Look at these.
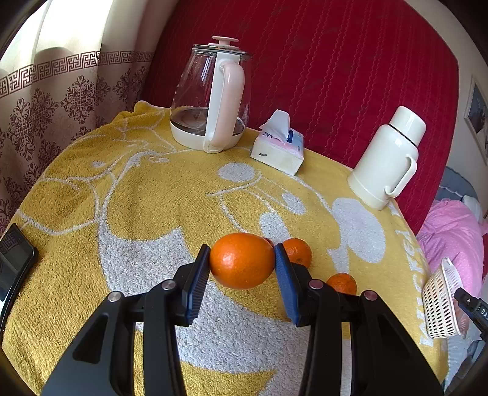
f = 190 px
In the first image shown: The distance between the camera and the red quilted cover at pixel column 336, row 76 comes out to 586 millimeters.
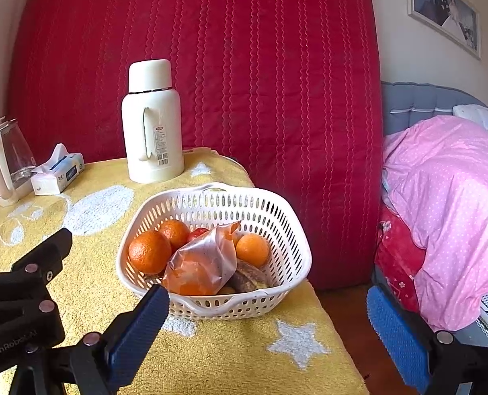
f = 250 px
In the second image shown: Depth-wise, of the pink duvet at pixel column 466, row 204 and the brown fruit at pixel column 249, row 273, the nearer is the brown fruit.
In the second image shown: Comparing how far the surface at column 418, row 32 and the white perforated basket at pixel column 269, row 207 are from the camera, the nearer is the white perforated basket at pixel column 269, row 207.
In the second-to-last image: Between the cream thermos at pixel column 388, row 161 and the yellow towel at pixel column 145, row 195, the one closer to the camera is the yellow towel.
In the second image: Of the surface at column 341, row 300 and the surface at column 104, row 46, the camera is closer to the surface at column 104, row 46.
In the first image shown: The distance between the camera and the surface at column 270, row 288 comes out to 170 millimeters.
